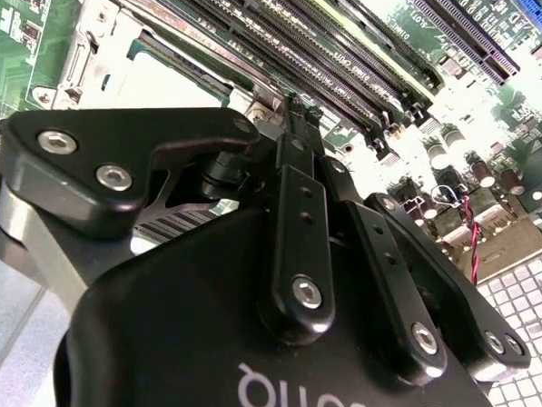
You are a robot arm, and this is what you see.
Question: What is the depth value of pixel column 171, row 322?
Answer: 6.0 centimetres

Question: How much distance separates the camera from pixel column 353, row 220?
Answer: 10.4 centimetres

Question: At what distance from the camera does pixel column 298, row 21 appear?
Answer: 13.2 centimetres

Question: Along the viewing direction, how far away is pixel column 436, row 2?
Answer: 11.9 centimetres

